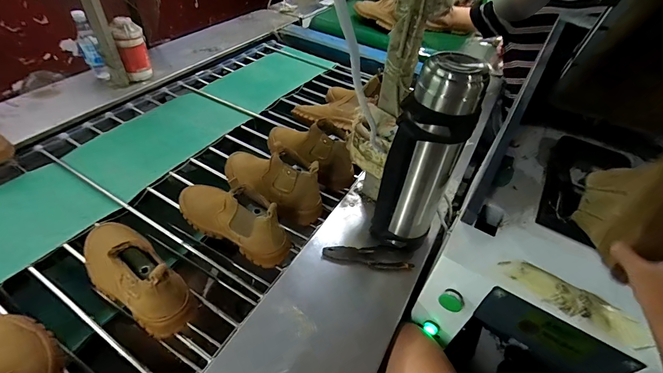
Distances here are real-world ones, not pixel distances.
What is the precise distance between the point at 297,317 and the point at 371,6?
1829mm

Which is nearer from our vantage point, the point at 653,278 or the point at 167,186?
the point at 653,278

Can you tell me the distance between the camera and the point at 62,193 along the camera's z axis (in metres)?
0.84

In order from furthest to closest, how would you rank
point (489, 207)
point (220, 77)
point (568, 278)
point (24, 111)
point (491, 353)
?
1. point (220, 77)
2. point (24, 111)
3. point (491, 353)
4. point (489, 207)
5. point (568, 278)

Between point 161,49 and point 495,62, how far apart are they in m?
1.65

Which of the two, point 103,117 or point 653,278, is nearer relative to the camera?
point 653,278

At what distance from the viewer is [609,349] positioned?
47.4cm

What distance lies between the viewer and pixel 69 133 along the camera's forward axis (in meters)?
1.02

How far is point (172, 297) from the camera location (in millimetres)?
567

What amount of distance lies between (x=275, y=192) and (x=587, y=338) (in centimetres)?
63.1

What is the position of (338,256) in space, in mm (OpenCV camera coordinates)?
(16, 149, 698)

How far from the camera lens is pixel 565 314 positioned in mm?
490

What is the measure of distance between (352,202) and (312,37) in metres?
1.27

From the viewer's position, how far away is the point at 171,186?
0.90 metres

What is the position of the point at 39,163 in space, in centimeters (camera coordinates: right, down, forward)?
(-82.3, -6.4, 92.7)

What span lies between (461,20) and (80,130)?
61.38 inches

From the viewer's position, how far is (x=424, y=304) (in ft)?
2.16

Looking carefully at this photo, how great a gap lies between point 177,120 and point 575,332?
3.854 feet

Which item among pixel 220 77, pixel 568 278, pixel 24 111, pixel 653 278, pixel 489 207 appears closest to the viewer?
pixel 653 278

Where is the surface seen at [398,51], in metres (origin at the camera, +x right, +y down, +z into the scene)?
(0.118, -0.236, 0.575)

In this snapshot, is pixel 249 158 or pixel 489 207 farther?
pixel 249 158

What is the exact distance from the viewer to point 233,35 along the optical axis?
1.59 metres

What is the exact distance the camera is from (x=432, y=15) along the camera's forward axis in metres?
0.54
